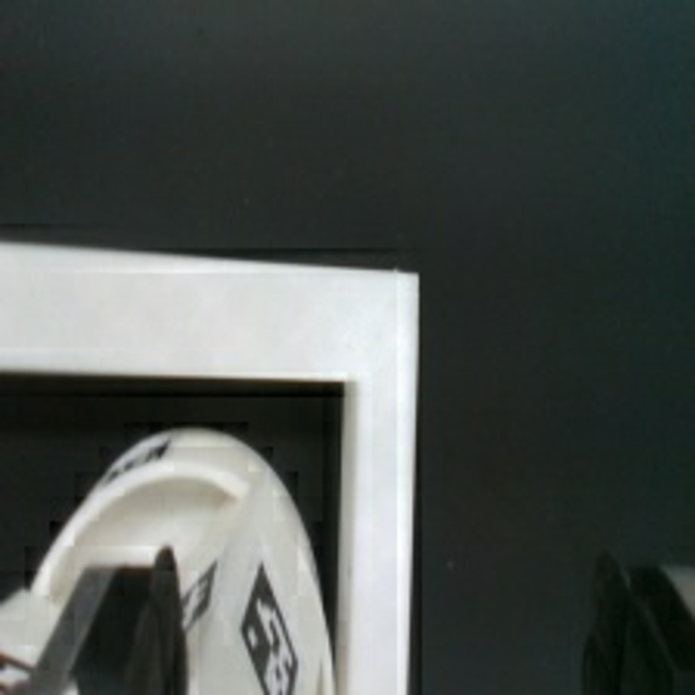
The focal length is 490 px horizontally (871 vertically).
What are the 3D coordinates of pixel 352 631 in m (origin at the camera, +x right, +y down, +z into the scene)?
(0.000, 0.054, 0.163)

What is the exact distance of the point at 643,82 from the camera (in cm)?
20.1

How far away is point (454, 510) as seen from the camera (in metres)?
0.20

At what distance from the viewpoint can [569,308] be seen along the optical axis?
0.20 m

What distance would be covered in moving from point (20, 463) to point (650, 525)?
0.25 metres

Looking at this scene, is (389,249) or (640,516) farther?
(640,516)

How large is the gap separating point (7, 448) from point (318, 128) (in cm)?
12.5

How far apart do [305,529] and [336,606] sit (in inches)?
1.01

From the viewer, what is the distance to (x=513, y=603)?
20.5 cm

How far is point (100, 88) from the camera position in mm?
169

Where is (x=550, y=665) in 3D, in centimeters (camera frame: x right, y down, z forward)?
(8.4, 7.7, 20.9)

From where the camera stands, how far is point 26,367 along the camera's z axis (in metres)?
0.14

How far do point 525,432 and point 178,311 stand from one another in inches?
5.40

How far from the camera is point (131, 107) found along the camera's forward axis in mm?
171

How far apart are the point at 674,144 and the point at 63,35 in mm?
236

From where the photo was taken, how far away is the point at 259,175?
17.9cm

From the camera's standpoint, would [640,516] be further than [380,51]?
Yes

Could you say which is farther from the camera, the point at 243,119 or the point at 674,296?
the point at 674,296

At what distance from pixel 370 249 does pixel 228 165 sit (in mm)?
55

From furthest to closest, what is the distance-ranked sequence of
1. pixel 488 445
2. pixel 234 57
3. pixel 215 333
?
pixel 488 445, pixel 234 57, pixel 215 333

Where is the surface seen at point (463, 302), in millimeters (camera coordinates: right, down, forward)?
(44, -9, 194)

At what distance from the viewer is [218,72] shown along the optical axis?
0.574ft

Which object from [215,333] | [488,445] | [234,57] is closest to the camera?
[215,333]
